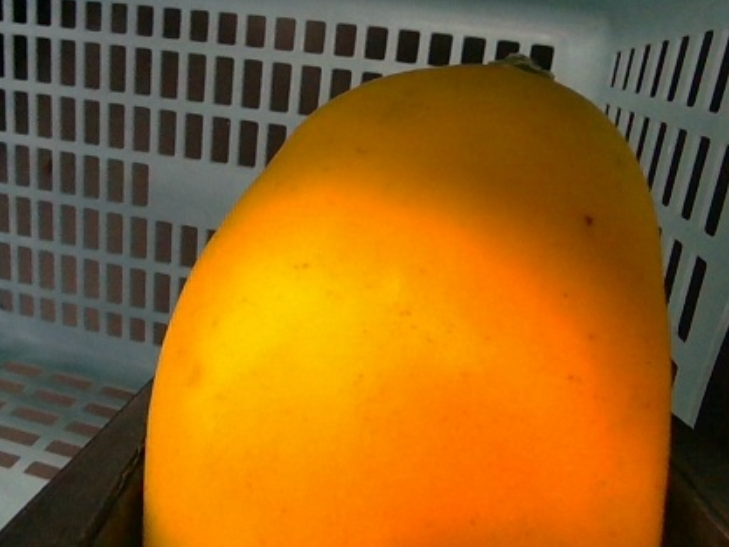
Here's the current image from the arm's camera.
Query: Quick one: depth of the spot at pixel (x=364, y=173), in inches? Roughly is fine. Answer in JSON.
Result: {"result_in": 3}
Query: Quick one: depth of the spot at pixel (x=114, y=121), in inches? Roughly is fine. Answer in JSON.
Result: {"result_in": 12}
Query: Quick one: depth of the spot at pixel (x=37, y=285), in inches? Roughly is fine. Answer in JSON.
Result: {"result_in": 14}
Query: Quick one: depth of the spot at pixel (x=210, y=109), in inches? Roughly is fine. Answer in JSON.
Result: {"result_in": 12}
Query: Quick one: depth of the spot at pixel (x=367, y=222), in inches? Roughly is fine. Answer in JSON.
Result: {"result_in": 3}
